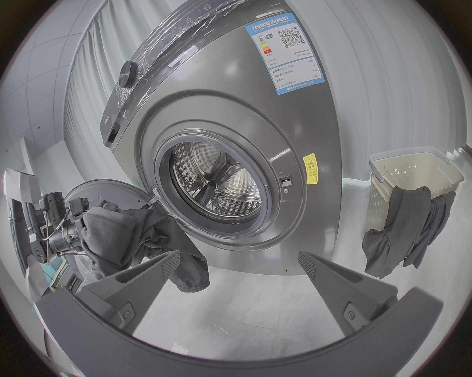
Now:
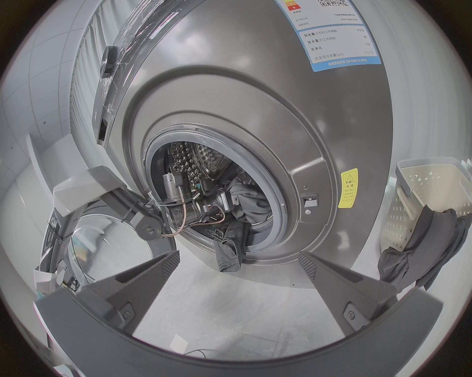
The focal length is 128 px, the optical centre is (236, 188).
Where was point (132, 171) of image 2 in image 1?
[140, 169]
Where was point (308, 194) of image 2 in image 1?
[283, 176]
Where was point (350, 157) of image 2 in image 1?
[308, 147]
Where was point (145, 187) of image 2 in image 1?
[151, 184]
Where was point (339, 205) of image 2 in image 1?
[307, 182]
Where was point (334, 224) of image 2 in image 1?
[307, 200]
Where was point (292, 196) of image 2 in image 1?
[273, 179]
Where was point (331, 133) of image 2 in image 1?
[292, 132]
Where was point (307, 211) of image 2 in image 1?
[285, 190]
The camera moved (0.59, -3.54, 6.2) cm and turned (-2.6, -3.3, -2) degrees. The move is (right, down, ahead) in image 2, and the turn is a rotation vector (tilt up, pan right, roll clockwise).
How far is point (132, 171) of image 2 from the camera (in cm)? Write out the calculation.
Match in image 1: (140, 169)
Lens distortion: too large to triangulate
Depth by eye ≈ 28.9 cm
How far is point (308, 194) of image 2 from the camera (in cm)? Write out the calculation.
Match in image 1: (283, 176)
Lens distortion: too large to triangulate
Depth by eye ≈ 15.2 cm
